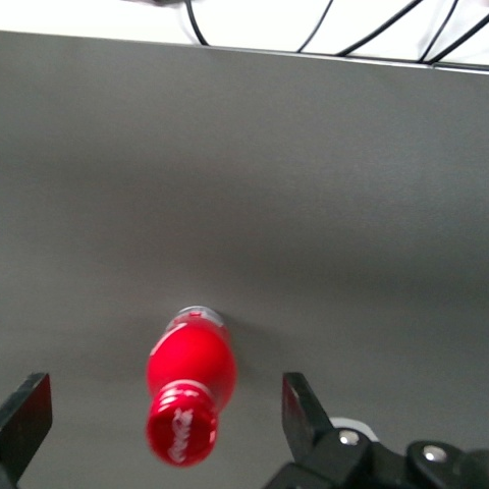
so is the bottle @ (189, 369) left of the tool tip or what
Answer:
Nope.
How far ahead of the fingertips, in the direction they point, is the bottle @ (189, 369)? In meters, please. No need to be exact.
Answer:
0.04 m.
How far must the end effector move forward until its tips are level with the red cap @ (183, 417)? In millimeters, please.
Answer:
13 mm.
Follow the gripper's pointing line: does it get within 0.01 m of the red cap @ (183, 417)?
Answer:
Nope.
